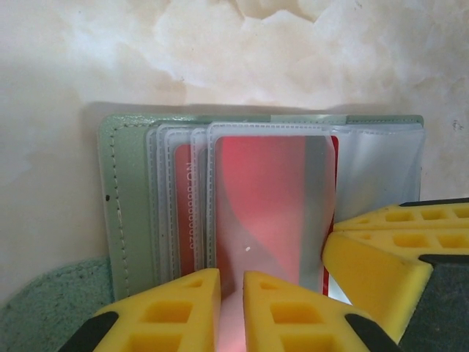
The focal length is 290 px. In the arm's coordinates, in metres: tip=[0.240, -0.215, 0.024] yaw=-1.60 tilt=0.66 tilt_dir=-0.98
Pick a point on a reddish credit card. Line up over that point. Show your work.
Reddish credit card: pixel (271, 191)
Where the gripper would land: (228, 281)
Offset right in the picture: about 0.015 m
Offset up in the picture: about 0.029 m
Picture right, in the arm's axes = (cos(yaw), sin(yaw)) = (cos(-1.60), sin(-1.60)) = (-0.029, -1.000)
Picture up, in the arm's axes = (-sin(yaw), cos(yaw)) = (1.000, -0.029)
Move = offset right * picture right + offset up * picture up = 0.015 * (-0.029, -1.000) + 0.029 * (1.000, -0.029) = (0.029, -0.016) m
New position = tip + move = (0.240, -0.215) + (0.029, -0.016) = (0.269, -0.231) m
Length of the move = sqrt(0.029^2 + (-0.016)^2) = 0.033 m
Lined up before moving (within 0.02 m)? 0.033 >= 0.02, so no
